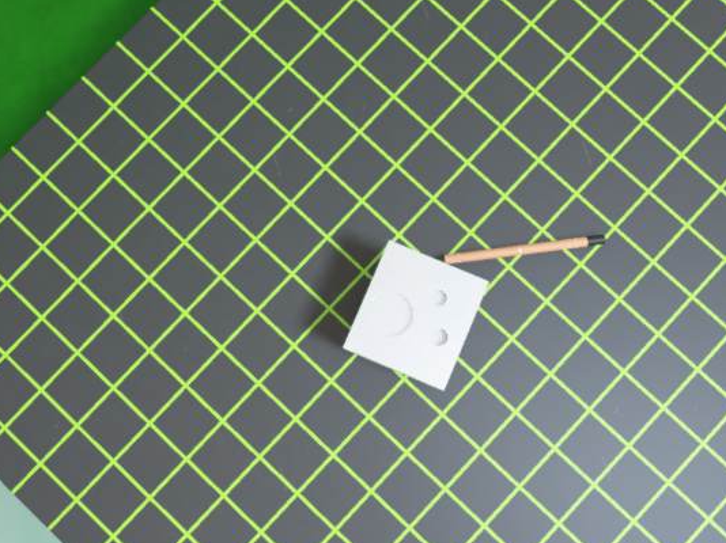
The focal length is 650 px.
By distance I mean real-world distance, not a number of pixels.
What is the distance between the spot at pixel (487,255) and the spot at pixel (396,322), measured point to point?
4.2 in
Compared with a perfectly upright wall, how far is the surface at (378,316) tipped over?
90°
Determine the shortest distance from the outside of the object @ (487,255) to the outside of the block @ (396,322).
0.2 in
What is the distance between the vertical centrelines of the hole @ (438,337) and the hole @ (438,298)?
1.1 in
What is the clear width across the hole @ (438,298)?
0.4 in
